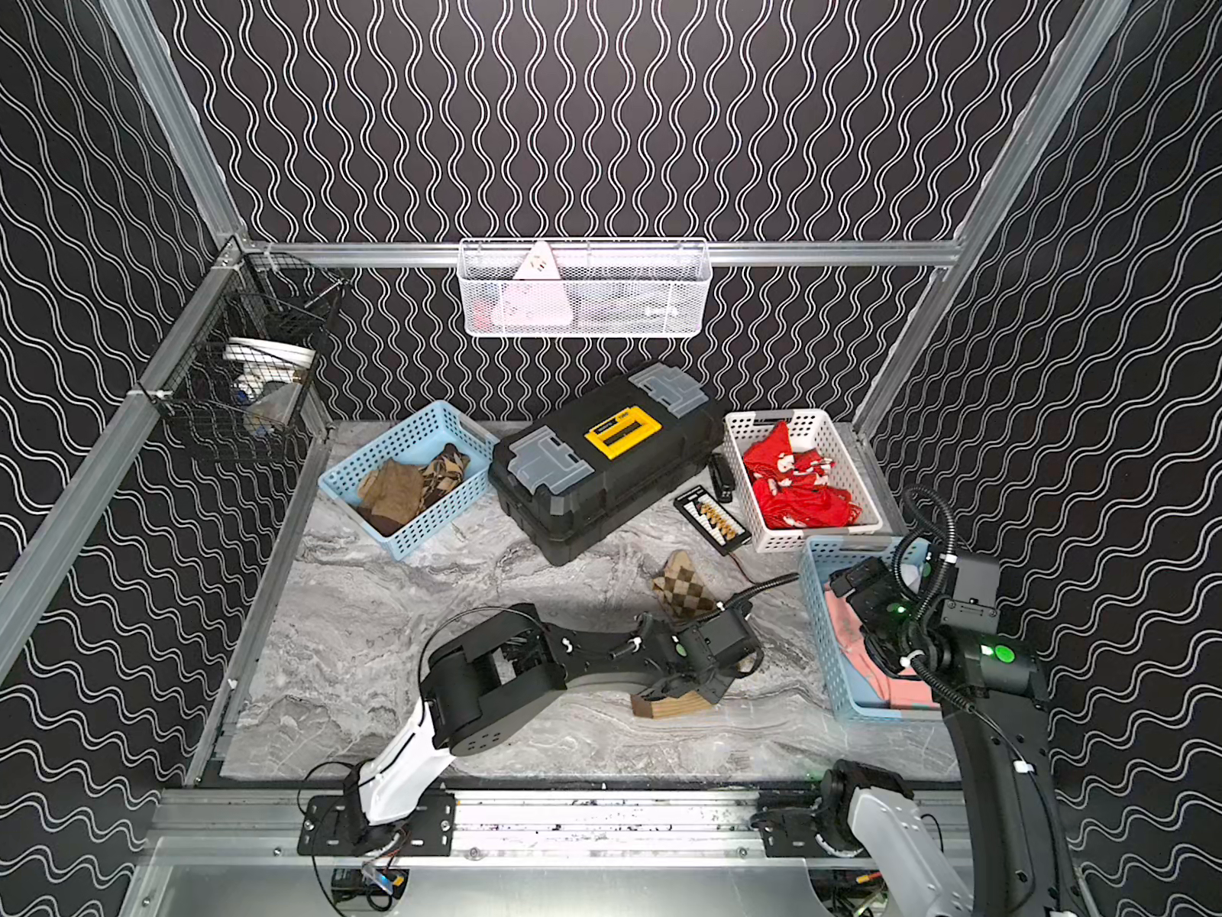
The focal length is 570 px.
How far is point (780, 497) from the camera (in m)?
0.99
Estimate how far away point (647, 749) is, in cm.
82.5
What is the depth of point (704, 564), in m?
1.01
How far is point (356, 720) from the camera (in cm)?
84.6
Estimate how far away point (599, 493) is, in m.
0.91
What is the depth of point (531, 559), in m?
1.02
